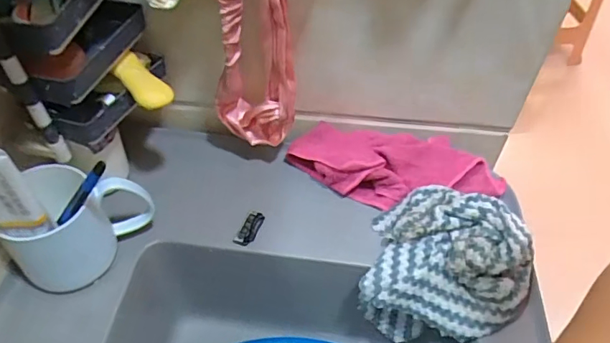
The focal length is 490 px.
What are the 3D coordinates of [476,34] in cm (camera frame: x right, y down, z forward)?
(16.6, -13.3, 46.9)

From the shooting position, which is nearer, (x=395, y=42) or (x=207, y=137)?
(x=395, y=42)

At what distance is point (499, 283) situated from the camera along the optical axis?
438 millimetres

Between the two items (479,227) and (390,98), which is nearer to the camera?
(479,227)

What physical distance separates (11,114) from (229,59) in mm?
198

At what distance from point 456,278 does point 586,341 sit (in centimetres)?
15.7

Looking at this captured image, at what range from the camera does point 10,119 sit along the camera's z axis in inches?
16.77

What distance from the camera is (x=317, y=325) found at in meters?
0.558

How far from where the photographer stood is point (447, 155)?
21.37 inches

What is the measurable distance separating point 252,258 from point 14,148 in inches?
9.60

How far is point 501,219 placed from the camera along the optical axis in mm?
458

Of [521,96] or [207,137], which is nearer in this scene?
[521,96]

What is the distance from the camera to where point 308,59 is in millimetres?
517

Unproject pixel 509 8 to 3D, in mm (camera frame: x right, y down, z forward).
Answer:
(186, -148, 440)

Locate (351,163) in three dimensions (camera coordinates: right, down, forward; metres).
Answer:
(0.049, -0.009, 0.514)

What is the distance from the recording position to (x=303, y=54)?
1.684 feet

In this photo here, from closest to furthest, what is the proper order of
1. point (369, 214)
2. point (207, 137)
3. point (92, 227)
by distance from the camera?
point (92, 227) → point (369, 214) → point (207, 137)

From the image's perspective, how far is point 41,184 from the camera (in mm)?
438

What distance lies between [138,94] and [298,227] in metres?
0.207

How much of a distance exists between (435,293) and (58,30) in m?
0.391

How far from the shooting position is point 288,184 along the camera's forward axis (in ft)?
1.840

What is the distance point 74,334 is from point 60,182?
5.39 inches

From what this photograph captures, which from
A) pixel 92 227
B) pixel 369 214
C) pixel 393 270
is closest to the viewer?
pixel 92 227
